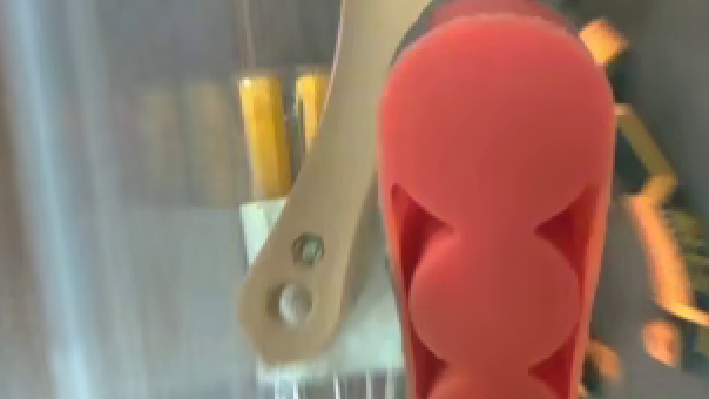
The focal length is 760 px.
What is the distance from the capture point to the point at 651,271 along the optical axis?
0.732 ft

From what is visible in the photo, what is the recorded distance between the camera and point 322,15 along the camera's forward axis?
231 mm

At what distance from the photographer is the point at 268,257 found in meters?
0.184

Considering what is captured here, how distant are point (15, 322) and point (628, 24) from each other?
208 mm

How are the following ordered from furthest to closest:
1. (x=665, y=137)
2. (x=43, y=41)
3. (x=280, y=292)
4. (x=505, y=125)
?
(x=43, y=41), (x=665, y=137), (x=280, y=292), (x=505, y=125)

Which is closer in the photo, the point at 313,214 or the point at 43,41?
the point at 313,214

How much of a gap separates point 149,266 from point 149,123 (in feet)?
0.142

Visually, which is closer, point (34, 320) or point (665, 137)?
point (665, 137)

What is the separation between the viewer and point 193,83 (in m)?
0.238

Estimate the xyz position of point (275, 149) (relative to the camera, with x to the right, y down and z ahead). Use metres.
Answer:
(-0.021, -0.014, 0.221)

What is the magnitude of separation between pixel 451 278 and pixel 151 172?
19.1cm

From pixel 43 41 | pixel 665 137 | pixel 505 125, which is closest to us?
pixel 505 125

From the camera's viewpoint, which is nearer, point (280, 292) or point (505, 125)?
point (505, 125)

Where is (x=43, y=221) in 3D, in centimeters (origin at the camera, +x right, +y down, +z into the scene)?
(-9.2, 0.7, 24.8)

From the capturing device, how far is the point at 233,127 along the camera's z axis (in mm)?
238

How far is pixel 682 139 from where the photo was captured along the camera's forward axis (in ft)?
0.725

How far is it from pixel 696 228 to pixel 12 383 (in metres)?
0.216

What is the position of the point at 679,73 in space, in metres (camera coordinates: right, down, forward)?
(0.099, -0.038, 0.219)

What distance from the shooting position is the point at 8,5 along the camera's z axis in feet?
0.798

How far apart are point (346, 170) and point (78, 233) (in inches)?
4.01

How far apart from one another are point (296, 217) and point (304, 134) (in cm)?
4.0

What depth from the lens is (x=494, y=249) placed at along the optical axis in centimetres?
6.2

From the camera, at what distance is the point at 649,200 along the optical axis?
211 mm
